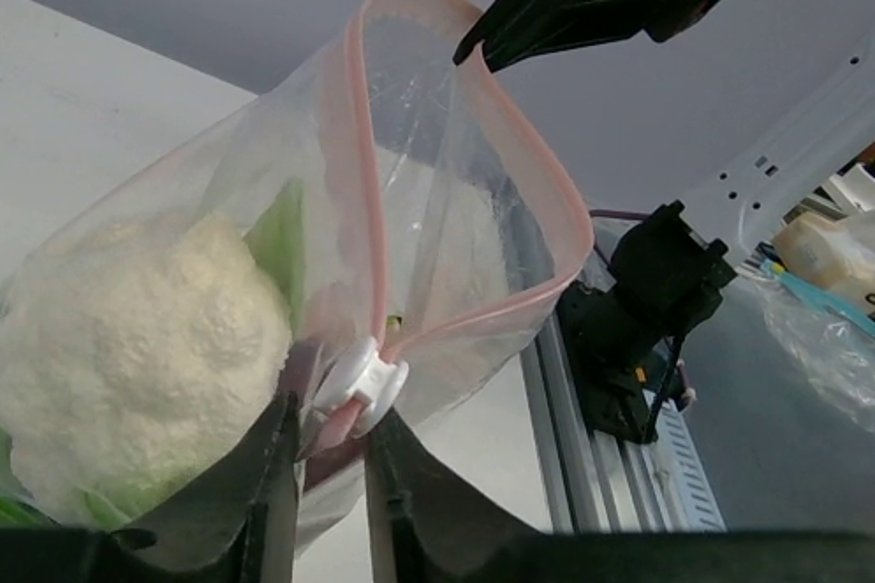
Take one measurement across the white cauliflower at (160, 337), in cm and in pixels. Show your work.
Physical size ≈ 9.4 cm
Endpoints: (13, 442), (257, 269)
Size in the image = √((257 − 13)² + (442 − 269)²) = 299 px
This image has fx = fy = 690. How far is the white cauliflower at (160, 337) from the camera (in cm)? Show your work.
Depth = focal length × physical size ÷ size in the image = 690 × 9.4 ÷ 299 = 21.7 cm
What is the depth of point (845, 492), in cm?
65.4
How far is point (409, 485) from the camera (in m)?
0.095
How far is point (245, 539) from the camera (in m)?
0.076
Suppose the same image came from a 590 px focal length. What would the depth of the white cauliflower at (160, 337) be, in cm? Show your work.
Depth = focal length × physical size ÷ size in the image = 590 × 9.4 ÷ 299 = 18.5 cm
